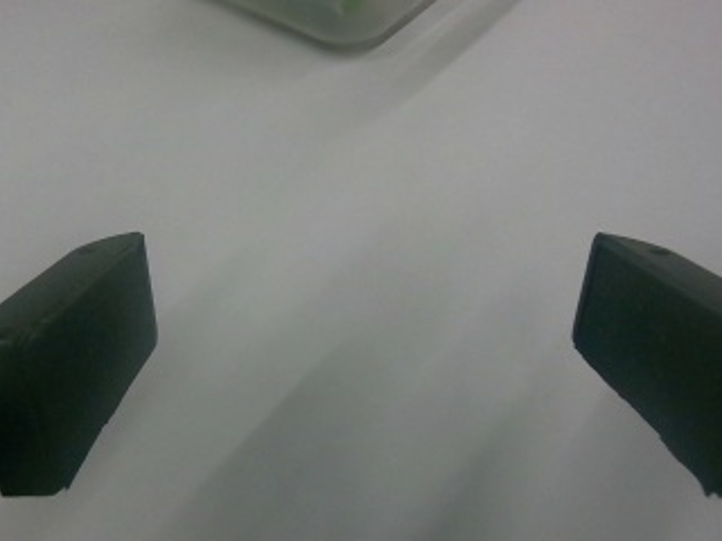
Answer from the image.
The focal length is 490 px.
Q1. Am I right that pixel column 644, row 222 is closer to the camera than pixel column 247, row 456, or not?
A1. no

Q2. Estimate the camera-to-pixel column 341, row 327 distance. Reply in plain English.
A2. It's 133 millimeters away.

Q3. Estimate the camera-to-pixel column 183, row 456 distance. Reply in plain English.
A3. Maybe 115 millimeters.

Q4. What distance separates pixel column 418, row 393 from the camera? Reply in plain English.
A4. The depth is 123 millimeters.

